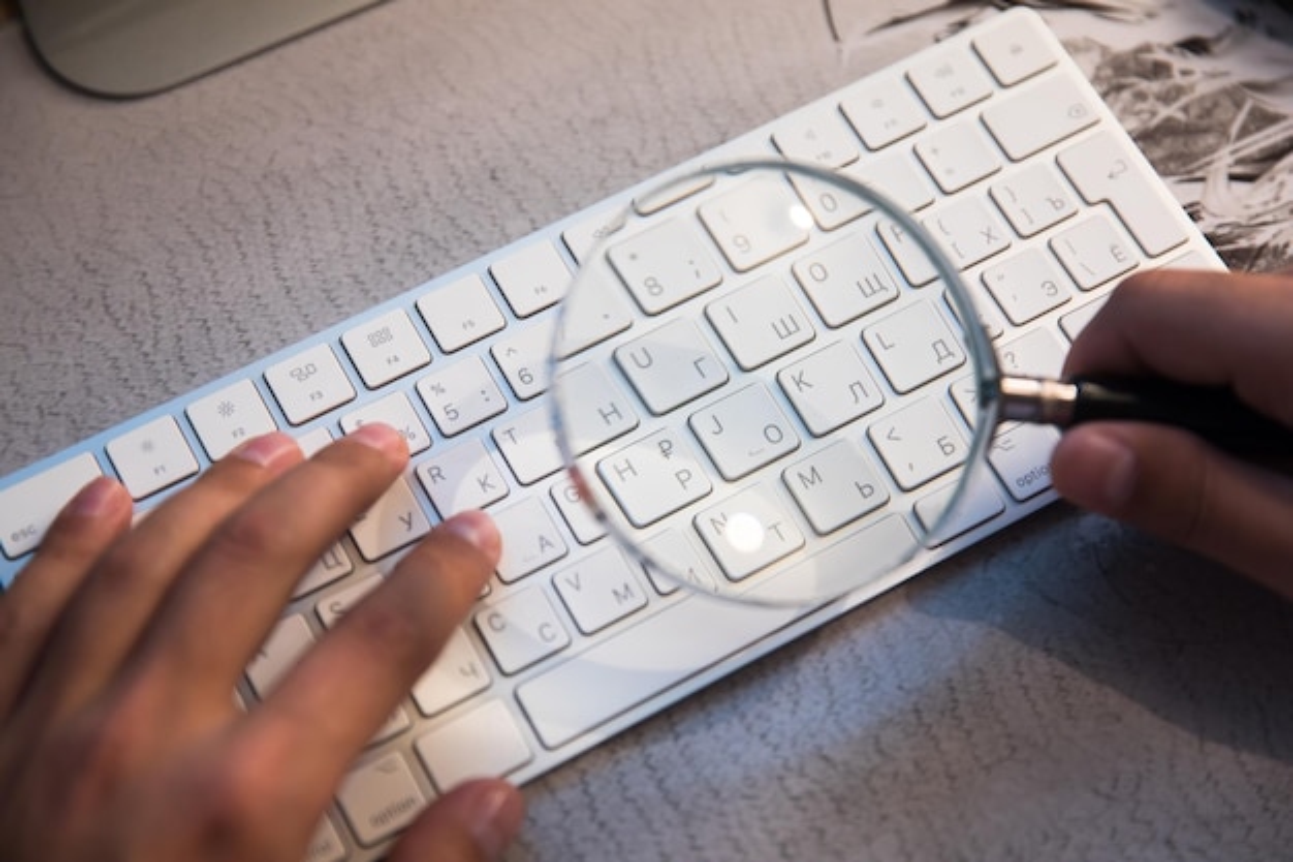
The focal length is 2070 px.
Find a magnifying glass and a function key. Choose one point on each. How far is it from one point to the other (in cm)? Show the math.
Magnifying glass: at (798, 383), depth ~ 46.5 cm
Function key: at (151, 457), depth ~ 46.7 cm
Gap across the image ~ 14.7 cm
Depth gap = 46.7 - 46.5 = 0.2 cm
Straight-line distance = sqrt(gap across the image**2 + depth gap**2) = sqrt(14.7**2 + 0.2**2) = 14.7 cm
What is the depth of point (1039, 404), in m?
0.428
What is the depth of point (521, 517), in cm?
46.0
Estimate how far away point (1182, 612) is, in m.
0.468
